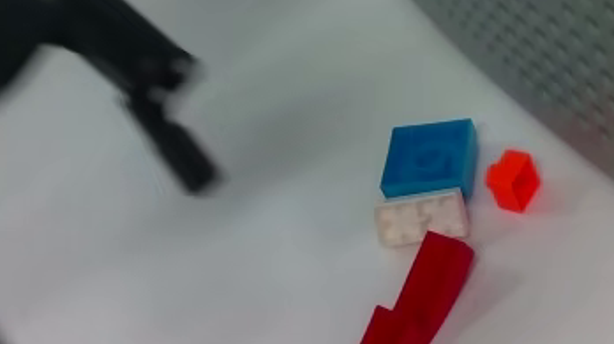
<question>Set the gripper width for the blue block at <431, 159>: how wide is it in centimetres?</question>
<answer>~3.3 cm.</answer>
